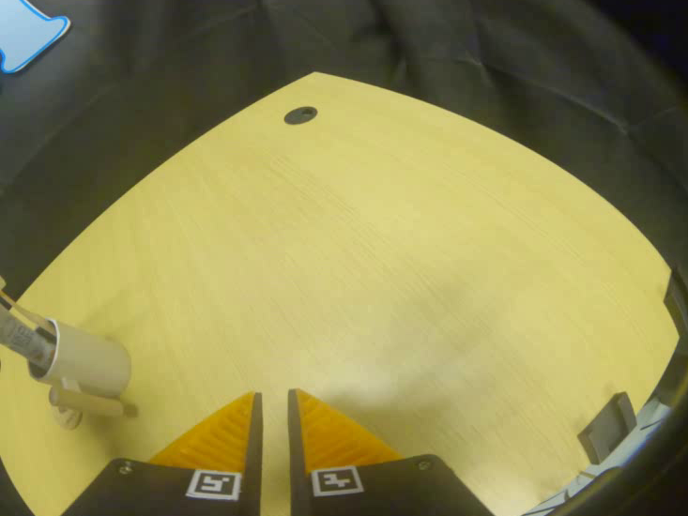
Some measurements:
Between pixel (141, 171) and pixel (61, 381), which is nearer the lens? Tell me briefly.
pixel (61, 381)

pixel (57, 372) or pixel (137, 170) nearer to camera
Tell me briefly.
Closer: pixel (57, 372)

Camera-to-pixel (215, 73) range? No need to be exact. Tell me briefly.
I'd say 18 in.

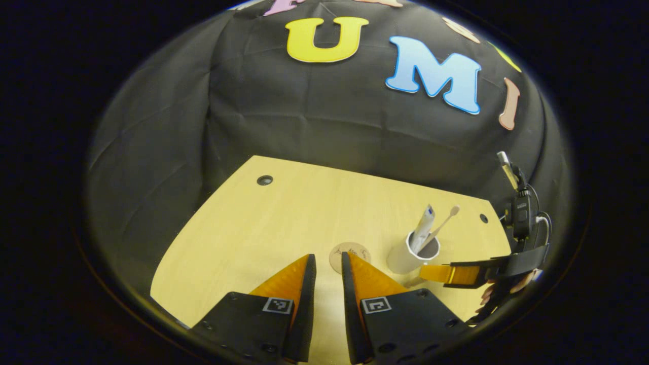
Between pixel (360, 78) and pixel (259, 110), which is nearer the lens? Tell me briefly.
pixel (360, 78)

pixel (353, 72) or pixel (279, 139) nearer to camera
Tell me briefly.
Closer: pixel (353, 72)

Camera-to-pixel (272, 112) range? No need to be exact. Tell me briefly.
I'd say 24 in.

